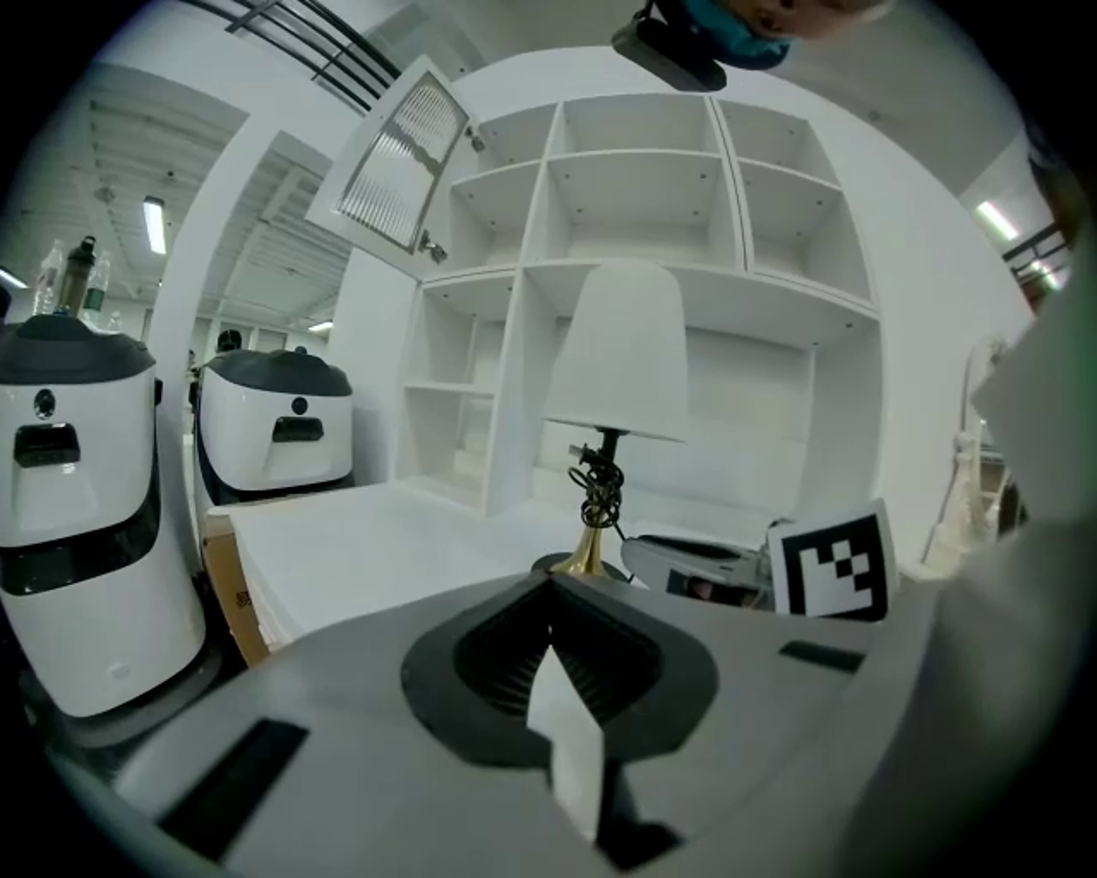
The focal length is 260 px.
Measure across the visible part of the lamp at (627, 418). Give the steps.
True size ≈ 13.1 cm
Edges: (544, 414), (686, 422)
Size in the image = √((686 - 544)² + (422 - 414)²) = 142 px
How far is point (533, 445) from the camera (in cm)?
67.0
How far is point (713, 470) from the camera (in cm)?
56.9
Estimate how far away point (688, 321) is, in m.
0.535
